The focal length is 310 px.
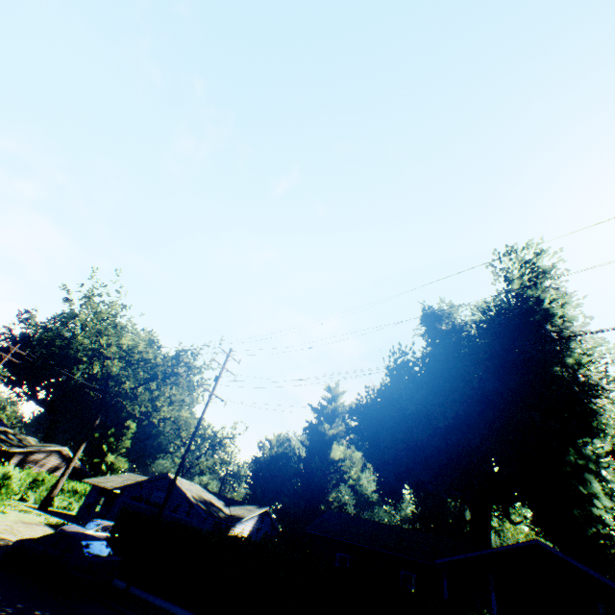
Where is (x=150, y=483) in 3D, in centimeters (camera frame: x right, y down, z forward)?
(-1481, 1662, 2898)

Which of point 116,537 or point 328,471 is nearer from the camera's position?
point 116,537

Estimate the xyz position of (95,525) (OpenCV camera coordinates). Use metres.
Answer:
(-14.12, 14.50, 20.48)

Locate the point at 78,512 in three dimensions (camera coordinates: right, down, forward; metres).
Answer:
(-26.09, 23.35, 35.00)

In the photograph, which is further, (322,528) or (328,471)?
(328,471)

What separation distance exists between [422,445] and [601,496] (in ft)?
44.4

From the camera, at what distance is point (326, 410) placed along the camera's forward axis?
4625 cm

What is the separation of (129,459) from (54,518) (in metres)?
45.1

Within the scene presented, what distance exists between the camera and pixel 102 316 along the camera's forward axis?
138 ft

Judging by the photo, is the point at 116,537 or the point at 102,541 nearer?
the point at 102,541

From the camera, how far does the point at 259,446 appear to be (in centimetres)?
6581

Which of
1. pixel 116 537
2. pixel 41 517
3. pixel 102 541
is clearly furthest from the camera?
pixel 41 517

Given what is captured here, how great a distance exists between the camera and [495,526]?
6044cm

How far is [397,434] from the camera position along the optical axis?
30.7 metres

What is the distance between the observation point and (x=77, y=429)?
70.1 meters

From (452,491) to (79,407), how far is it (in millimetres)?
66473

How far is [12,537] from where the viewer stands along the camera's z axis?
1741 cm

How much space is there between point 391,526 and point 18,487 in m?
30.7

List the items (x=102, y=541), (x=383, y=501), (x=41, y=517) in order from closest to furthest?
(x=102, y=541) → (x=41, y=517) → (x=383, y=501)

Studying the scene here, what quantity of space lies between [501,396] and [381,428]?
1401 cm

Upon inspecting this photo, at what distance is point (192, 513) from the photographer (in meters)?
26.0

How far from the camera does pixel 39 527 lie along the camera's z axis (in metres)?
23.3

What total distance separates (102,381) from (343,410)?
174 ft
